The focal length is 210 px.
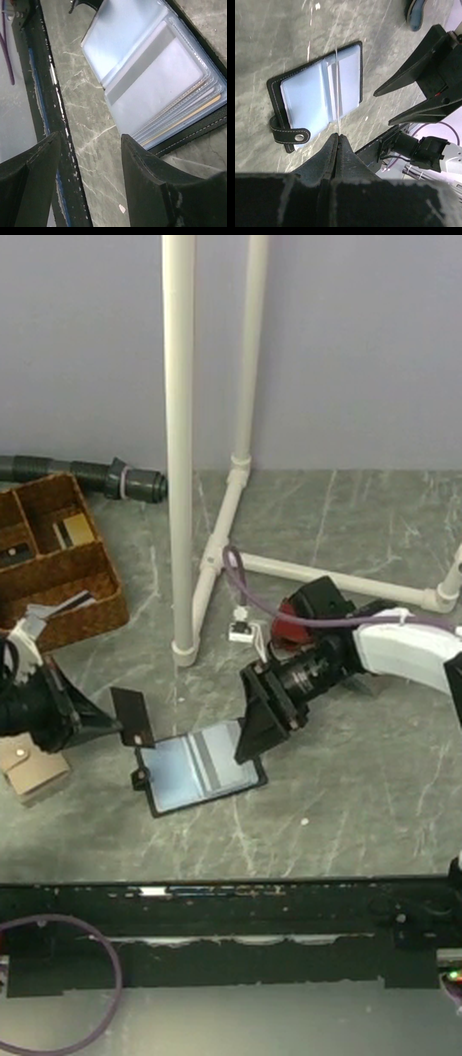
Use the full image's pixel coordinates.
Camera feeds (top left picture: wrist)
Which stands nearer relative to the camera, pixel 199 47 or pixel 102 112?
pixel 199 47

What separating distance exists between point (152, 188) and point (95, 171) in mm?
206

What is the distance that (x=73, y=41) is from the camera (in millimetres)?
262

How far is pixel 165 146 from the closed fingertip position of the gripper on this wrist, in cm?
6.0

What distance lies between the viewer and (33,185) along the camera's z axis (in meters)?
0.086

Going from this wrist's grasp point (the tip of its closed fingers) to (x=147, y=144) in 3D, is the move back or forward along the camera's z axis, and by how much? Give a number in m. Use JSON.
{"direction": "forward", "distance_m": 0.023}

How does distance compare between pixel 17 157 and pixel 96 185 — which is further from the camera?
pixel 96 185

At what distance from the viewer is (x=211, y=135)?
0.150 metres

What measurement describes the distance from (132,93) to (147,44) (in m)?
0.042

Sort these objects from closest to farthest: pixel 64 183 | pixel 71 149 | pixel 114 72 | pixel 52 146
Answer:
pixel 52 146
pixel 114 72
pixel 71 149
pixel 64 183

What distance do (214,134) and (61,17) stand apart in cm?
24.0

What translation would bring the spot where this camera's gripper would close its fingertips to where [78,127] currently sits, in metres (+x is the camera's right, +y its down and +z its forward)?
(-0.031, 0.002, 0.129)

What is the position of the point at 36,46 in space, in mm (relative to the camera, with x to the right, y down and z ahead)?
(-135, -117, 345)

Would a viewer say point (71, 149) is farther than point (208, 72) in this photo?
Yes

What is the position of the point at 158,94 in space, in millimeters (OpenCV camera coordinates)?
(34, -15, 160)

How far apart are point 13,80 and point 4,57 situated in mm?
91

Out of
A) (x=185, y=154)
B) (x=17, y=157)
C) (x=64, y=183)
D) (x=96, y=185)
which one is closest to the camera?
(x=17, y=157)

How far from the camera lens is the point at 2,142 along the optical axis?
609mm

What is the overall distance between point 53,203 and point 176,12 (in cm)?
34.9

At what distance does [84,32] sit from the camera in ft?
0.797

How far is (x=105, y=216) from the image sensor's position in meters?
0.256

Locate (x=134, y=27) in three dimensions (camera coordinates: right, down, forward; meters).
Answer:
(0.017, -0.073, 0.175)

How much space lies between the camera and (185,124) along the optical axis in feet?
0.478

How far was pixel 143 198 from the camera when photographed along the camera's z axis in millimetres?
77

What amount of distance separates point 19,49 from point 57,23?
15.7 cm

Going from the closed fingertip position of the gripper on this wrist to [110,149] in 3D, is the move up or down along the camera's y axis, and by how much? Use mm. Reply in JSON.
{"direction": "down", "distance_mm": 23}

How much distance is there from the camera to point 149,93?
166mm
